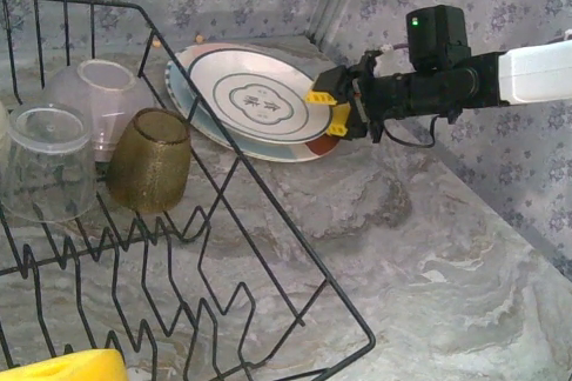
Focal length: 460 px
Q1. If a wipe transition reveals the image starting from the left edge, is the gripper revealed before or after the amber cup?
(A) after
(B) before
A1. (A) after

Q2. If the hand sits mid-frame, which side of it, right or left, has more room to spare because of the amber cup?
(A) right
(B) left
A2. (A) right

